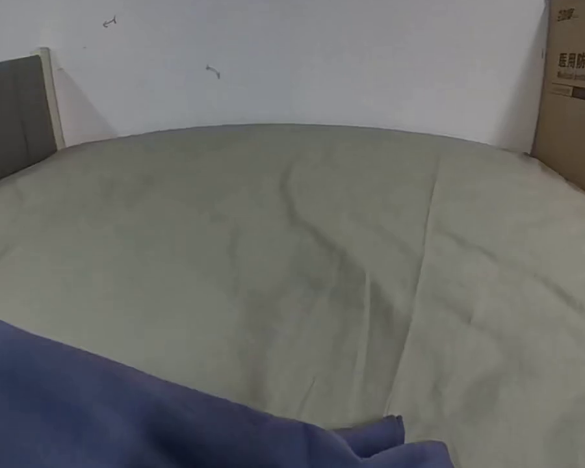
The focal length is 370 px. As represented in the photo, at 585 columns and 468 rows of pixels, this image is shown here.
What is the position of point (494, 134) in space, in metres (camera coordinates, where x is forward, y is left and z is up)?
(0.967, -0.571, 0.321)

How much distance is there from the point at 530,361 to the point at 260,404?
15.9 centimetres

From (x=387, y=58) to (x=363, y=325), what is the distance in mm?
941

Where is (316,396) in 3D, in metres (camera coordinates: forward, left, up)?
(0.161, -0.012, -0.075)

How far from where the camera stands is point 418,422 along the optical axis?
0.475 ft

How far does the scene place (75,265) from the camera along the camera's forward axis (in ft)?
0.954

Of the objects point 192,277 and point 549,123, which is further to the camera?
point 549,123

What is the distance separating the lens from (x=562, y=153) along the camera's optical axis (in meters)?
0.760

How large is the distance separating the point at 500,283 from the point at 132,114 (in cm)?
117.3

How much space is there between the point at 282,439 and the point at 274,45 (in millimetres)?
1059

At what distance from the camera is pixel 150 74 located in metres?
1.058

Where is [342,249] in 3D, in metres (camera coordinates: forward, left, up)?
(0.297, -0.040, -0.012)

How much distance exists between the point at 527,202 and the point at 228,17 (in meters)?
0.908

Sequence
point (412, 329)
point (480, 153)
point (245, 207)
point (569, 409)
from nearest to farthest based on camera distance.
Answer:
1. point (569, 409)
2. point (412, 329)
3. point (245, 207)
4. point (480, 153)

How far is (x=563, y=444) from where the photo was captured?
0.412ft

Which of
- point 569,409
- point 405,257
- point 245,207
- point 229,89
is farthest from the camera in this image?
point 229,89

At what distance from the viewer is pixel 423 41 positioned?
0.910 metres

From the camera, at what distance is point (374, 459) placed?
0.366 ft

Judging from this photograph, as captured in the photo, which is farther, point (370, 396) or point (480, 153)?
point (480, 153)

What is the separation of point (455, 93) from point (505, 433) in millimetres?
1014

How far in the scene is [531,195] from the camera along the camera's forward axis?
0.504 metres

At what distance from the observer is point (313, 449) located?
4.44 inches

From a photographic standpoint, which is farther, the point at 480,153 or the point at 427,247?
the point at 480,153
